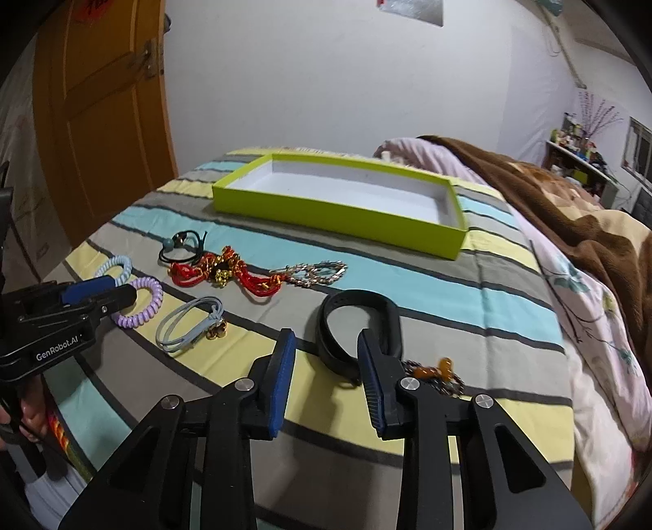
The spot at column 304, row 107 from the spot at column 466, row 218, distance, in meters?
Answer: Roughly 1.157m in a straight line.
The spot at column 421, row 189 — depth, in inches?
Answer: Approximately 12.7in.
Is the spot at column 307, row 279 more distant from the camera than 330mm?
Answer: no
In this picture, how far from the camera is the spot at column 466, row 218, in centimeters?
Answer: It's 28.1cm away.
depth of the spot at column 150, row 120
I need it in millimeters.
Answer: About 698mm from the camera.
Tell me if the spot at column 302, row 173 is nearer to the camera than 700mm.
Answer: yes
